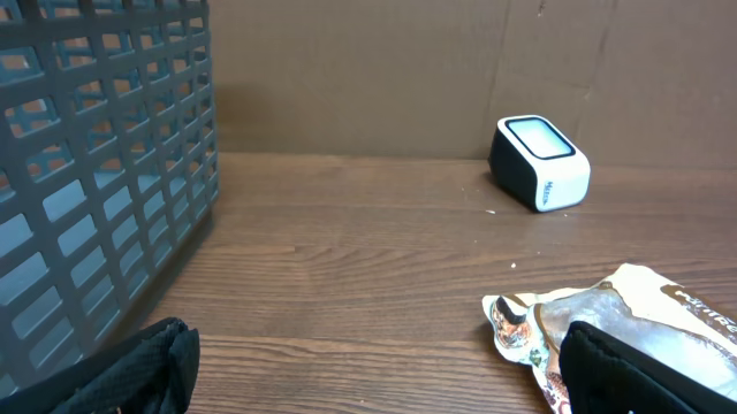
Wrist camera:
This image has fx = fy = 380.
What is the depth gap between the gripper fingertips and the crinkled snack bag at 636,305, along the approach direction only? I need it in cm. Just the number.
16.2

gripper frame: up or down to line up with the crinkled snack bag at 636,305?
down

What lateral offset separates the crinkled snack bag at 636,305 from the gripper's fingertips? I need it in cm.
21.3 right

